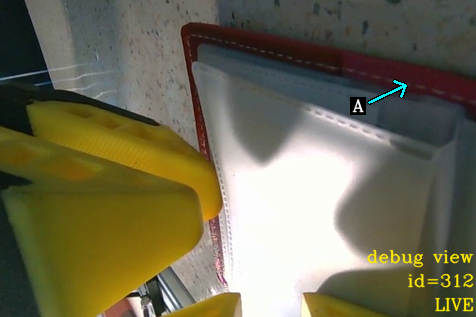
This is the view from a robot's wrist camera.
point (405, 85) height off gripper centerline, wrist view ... up by 2 inches
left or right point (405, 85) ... right
